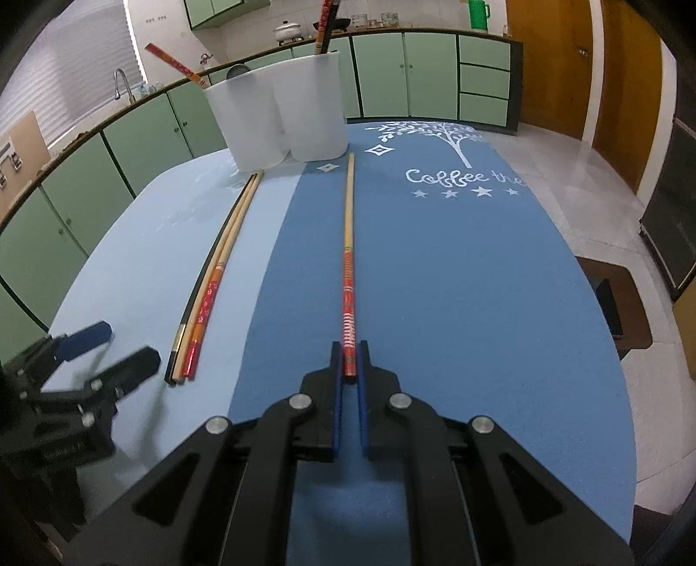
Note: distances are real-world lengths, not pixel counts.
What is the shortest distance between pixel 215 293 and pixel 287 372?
8.3 cm

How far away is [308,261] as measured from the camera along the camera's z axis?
0.575 feet

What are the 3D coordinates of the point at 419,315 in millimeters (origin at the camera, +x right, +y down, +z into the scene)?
(37, 16, 138)

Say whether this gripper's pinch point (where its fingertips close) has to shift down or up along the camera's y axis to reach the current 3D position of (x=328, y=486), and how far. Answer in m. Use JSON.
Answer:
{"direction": "down", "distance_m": 0.049}

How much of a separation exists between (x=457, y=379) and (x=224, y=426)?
0.10 metres

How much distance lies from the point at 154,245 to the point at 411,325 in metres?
0.27

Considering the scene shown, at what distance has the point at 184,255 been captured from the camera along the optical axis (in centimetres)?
20.6

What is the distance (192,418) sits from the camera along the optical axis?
11.4cm

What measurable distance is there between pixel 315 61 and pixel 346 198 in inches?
5.63

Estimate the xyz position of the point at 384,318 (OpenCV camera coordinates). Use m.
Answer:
(0.019, 0.018, 0.140)

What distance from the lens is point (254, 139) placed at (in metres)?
0.26

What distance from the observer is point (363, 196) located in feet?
0.71

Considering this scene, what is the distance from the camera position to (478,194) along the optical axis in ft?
0.66

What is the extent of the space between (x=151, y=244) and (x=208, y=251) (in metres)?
0.10

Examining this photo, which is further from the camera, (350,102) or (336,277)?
(350,102)

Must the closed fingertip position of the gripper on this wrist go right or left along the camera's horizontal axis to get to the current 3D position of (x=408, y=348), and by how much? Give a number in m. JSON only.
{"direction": "right", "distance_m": 0.028}

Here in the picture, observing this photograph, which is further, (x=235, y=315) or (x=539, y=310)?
(x=235, y=315)

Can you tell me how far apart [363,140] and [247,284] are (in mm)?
237

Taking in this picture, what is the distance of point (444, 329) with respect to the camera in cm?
13.1

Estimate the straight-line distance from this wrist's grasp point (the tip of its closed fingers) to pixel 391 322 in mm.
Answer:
29

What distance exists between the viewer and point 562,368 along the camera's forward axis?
0.335 ft

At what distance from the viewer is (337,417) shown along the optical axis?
74mm

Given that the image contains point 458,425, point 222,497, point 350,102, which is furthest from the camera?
point 350,102

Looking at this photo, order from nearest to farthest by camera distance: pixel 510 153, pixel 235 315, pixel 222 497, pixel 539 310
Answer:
pixel 222 497, pixel 539 310, pixel 235 315, pixel 510 153

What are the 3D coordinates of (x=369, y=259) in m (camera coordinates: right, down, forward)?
(0.013, -0.016, 0.169)

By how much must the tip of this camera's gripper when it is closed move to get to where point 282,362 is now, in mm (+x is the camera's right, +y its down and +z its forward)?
(-36, 4, 3)

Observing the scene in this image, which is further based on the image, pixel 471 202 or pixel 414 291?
pixel 471 202
